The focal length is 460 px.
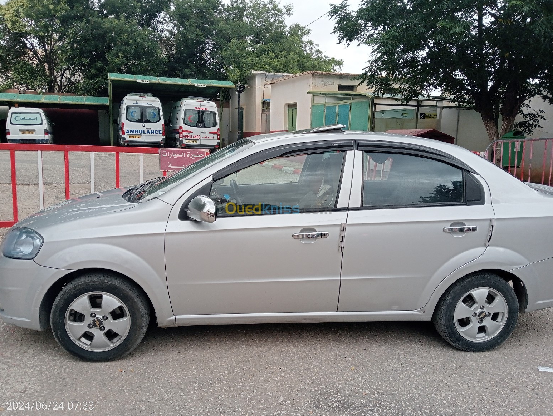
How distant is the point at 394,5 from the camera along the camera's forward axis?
1145 cm

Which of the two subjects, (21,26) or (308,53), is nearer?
(21,26)

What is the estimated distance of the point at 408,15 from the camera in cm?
1139

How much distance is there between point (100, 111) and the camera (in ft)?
90.9

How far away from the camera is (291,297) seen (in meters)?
3.43

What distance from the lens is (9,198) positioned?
918 centimetres

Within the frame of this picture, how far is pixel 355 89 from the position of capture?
20.8 meters

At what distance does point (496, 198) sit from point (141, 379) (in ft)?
9.57

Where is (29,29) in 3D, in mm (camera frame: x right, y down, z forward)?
(-14072, -10167, 26452)

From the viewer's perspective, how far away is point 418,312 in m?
3.58

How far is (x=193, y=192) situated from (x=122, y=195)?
96 centimetres

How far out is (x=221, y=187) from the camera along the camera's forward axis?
3.45 meters

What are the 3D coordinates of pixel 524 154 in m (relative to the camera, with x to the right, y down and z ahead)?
(5.57, -1.20, 10.37)

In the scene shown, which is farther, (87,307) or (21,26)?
(21,26)

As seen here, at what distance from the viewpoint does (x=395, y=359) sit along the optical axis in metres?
3.50

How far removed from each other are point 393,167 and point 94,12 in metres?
27.7

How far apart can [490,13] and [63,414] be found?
1130 cm

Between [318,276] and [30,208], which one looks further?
[30,208]

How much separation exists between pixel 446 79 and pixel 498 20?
6.67 feet

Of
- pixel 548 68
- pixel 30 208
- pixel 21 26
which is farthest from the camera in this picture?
pixel 21 26

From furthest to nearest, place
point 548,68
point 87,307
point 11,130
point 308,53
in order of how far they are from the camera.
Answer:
1. point 308,53
2. point 11,130
3. point 548,68
4. point 87,307

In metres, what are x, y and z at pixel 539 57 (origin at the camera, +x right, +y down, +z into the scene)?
(5.78, -3.32, 10.17)

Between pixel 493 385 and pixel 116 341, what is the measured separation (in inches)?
104
